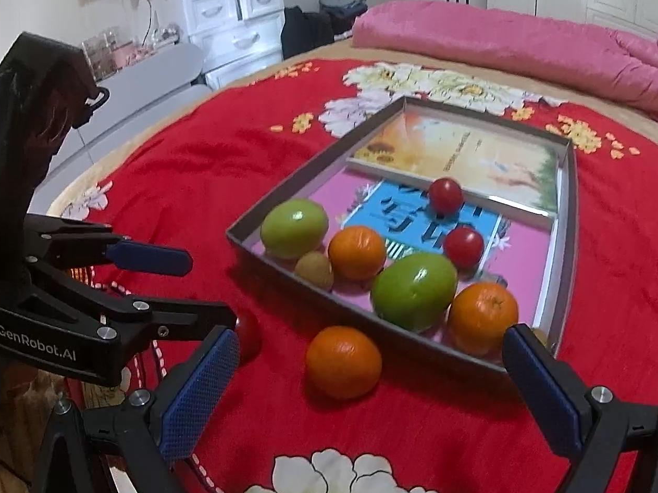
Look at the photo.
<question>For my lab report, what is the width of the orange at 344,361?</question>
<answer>4.2 centimeters</answer>
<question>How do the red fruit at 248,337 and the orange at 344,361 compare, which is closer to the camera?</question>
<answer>the orange</answer>
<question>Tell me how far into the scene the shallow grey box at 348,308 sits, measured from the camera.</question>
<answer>16.6 centimeters</answer>
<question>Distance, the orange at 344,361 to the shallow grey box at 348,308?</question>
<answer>2.8 centimeters</answer>
